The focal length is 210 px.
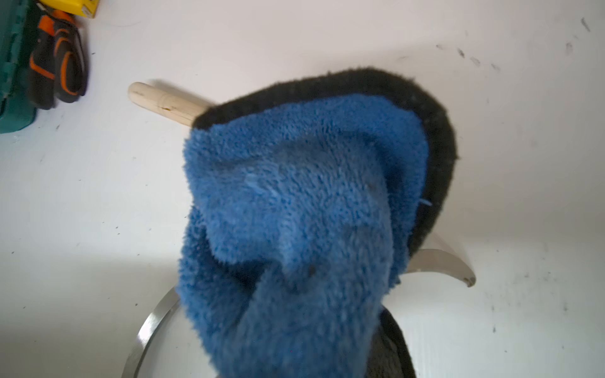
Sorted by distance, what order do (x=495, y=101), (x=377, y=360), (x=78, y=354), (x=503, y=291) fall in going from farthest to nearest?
(x=78, y=354)
(x=495, y=101)
(x=503, y=291)
(x=377, y=360)

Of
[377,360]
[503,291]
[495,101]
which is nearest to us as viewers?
[377,360]

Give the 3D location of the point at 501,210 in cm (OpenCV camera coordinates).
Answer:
(16.2, 2.0, 17.6)

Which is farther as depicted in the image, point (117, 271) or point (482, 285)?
point (117, 271)

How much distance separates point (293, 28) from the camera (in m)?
0.238

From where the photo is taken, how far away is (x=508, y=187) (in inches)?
7.02

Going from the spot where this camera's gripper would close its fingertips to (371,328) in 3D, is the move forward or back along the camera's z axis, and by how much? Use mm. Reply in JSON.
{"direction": "back", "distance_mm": 32}

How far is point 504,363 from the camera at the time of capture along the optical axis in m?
0.160

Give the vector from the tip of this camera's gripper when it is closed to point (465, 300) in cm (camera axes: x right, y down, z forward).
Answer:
(12.6, 3.6, 7.5)

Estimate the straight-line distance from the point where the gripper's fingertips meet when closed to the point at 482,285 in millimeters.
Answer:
160

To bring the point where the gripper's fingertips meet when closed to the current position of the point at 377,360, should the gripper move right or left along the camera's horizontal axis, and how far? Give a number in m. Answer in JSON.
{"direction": "right", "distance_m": 0.020}

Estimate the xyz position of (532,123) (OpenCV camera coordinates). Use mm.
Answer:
(195, -50, 184)

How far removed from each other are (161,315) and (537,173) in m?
0.360

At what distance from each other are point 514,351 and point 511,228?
0.281 feet

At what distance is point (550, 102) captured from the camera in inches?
7.25

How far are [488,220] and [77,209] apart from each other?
1.375 ft

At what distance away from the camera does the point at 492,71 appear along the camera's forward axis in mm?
196

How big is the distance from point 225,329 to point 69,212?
11.98 inches

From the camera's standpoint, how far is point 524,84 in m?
0.190

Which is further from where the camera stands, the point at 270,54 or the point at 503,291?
the point at 270,54

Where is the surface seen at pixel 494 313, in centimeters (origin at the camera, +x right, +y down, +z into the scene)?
(14.6, 9.4, 16.6)

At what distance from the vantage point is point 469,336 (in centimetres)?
16.6

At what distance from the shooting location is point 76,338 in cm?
21.7

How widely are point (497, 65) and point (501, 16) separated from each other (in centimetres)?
4.9

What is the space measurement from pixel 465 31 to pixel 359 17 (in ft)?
0.342

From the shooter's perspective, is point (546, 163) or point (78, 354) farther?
point (78, 354)

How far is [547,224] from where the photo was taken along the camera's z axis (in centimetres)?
17.0
